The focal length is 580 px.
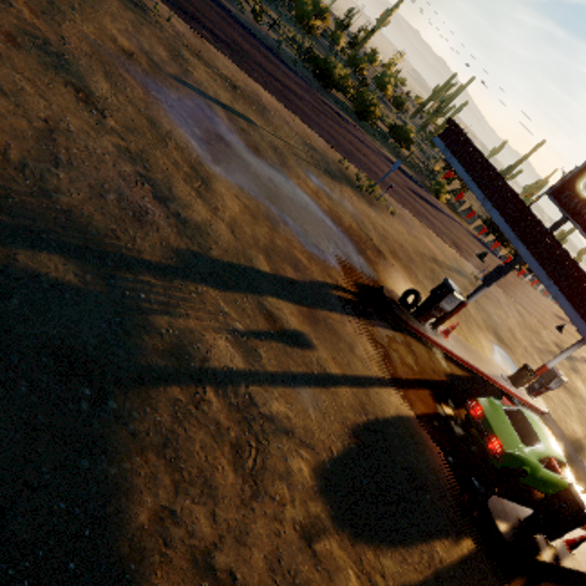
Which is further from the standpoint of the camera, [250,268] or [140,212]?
[250,268]

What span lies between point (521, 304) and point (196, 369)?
32551mm

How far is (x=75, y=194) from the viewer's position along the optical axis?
948 centimetres

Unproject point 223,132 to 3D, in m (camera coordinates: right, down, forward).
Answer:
(-1.96, -4.51, 16.86)

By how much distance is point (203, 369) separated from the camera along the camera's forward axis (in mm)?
8717

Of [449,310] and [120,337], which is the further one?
[449,310]

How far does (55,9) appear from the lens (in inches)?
550

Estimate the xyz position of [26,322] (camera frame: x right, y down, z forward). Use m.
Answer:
(-3.16, 0.37, 6.95)

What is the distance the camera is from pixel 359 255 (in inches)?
740

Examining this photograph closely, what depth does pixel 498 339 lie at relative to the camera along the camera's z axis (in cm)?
2628

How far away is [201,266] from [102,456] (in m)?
4.97

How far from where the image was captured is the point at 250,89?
22.1 m

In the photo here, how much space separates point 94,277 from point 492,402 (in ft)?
35.8

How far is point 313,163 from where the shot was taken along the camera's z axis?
2192cm

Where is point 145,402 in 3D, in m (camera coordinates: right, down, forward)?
(-1.90, 1.42, 7.44)

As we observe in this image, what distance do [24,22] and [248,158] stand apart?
6.48 meters

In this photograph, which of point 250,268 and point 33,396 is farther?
point 250,268

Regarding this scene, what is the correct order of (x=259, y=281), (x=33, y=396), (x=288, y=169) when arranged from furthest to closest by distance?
1. (x=288, y=169)
2. (x=259, y=281)
3. (x=33, y=396)

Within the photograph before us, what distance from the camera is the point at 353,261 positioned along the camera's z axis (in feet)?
59.1

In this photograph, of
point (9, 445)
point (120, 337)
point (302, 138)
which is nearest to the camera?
point (9, 445)

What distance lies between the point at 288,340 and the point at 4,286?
5461mm

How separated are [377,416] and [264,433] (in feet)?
12.6

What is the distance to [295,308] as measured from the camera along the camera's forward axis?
12.5 meters
